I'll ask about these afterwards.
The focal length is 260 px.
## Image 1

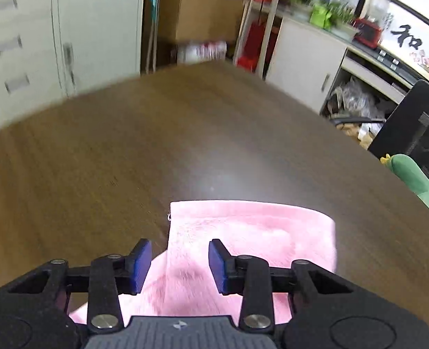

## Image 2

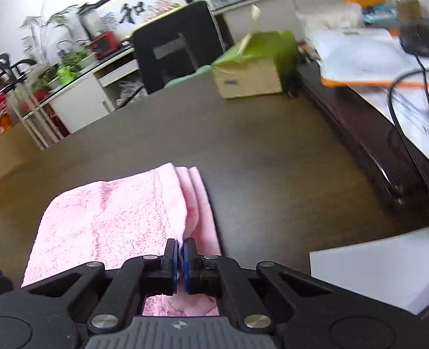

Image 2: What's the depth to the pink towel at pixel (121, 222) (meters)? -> 0.179 m
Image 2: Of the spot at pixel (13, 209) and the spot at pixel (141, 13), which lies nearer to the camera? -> the spot at pixel (13, 209)
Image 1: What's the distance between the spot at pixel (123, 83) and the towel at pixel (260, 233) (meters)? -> 0.346 m
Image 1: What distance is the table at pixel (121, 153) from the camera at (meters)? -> 0.298 m
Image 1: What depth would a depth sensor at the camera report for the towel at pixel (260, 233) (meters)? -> 0.246 m
